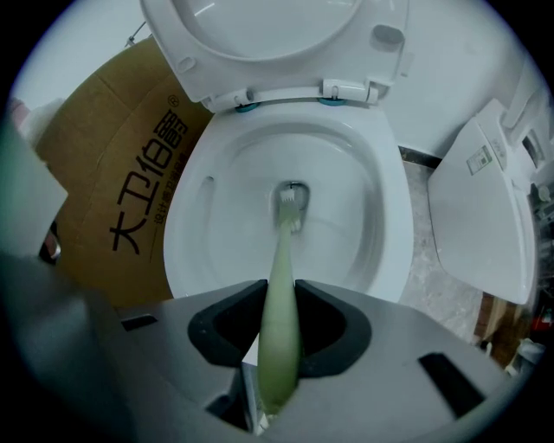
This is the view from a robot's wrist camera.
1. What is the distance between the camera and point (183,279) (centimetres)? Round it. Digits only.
15
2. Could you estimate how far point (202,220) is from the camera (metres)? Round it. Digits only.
0.23
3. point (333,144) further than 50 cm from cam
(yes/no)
no
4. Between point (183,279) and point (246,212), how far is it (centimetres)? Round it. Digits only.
20
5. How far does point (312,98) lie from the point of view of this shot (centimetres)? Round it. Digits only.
18
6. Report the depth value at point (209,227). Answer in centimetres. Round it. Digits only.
24
